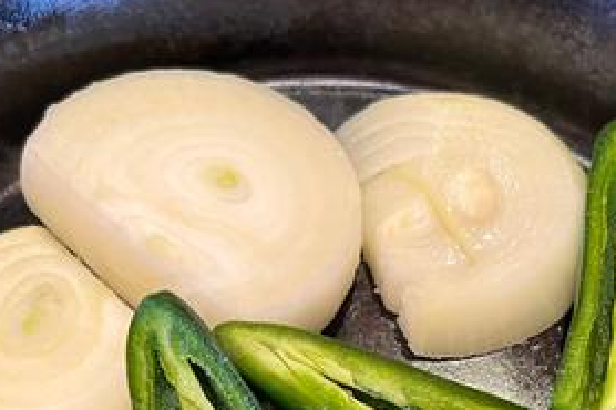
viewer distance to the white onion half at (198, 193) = 38 centimetres.
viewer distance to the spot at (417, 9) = 42 centimetres.
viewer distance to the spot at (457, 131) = 40 centimetres.
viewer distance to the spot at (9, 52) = 40 centimetres.
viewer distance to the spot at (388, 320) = 40 centimetres.
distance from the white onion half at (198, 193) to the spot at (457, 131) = 6 centimetres.
